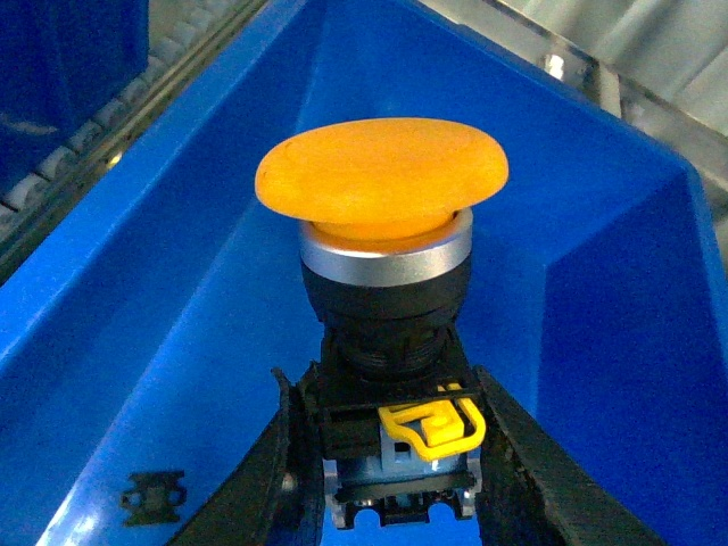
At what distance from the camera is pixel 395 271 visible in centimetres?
7.0

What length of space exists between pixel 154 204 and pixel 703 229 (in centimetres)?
38.9

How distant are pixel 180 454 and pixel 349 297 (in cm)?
26.2

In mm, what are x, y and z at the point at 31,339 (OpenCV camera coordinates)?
(-110, 20, 148)

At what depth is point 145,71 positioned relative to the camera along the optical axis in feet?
1.538

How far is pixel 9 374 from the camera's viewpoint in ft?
0.476

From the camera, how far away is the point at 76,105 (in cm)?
38.4

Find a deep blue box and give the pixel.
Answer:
[592, 342]

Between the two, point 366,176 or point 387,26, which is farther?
point 387,26

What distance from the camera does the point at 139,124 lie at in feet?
1.502

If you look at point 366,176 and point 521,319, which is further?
point 521,319

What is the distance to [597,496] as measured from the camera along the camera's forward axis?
0.065m

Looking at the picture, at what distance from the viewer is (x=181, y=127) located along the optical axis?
20.7cm

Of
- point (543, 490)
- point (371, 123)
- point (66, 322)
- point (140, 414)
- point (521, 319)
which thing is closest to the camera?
point (543, 490)

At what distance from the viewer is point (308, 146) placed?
0.274 feet

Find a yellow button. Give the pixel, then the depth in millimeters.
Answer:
(380,178), 68 millimeters

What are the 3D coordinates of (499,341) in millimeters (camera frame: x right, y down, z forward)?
(131, 61, 439)

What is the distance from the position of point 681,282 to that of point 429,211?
0.355 m

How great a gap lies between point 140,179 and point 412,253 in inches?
6.20
